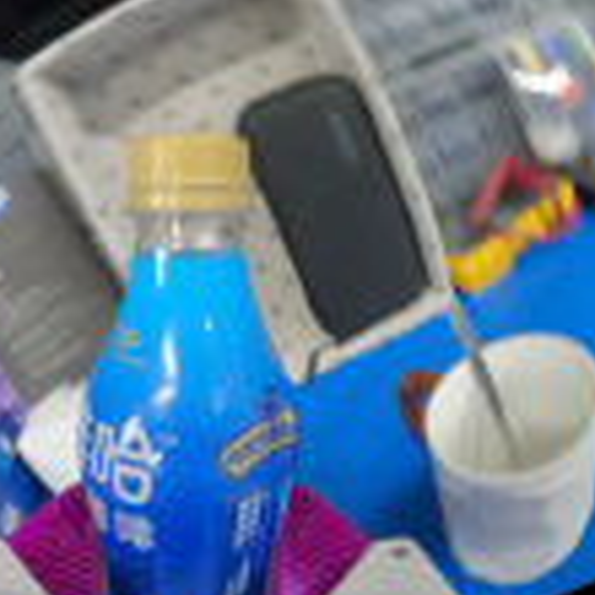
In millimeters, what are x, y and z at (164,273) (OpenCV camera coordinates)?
(-26, -5, 90)

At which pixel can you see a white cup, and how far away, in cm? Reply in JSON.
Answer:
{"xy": [516, 446], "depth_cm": 21.4}

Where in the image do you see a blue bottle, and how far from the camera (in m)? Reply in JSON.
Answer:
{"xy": [192, 440], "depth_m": 0.084}

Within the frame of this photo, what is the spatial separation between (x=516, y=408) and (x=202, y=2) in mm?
380

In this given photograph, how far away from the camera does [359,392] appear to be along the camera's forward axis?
0.38m

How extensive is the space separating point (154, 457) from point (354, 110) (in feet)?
1.07

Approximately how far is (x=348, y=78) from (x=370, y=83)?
0.02 metres

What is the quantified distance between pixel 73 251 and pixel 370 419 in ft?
0.98

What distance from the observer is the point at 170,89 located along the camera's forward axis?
383 mm

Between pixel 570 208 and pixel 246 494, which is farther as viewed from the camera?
pixel 570 208

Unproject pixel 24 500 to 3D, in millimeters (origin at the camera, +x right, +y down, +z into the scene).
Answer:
(-227, 183, 334)

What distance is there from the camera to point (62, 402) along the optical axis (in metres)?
0.38

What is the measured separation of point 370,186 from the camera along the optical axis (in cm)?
37.3

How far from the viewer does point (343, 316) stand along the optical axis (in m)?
0.41

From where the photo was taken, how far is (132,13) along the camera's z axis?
0.30 m

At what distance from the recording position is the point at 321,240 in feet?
1.25

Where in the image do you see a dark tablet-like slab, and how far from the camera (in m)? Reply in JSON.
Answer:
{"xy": [332, 197], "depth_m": 0.370}

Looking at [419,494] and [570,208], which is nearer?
[419,494]

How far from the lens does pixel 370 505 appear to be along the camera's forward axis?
272 mm

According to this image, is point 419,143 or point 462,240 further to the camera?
point 419,143
